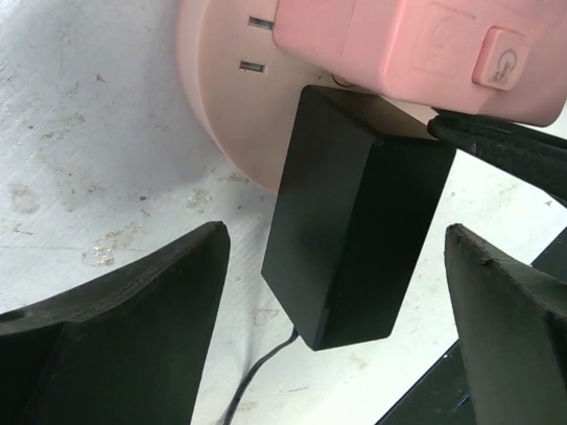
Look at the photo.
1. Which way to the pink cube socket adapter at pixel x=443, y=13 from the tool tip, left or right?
right
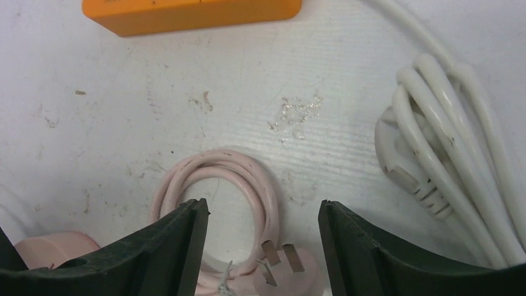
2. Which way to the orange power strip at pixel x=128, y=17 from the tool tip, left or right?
left
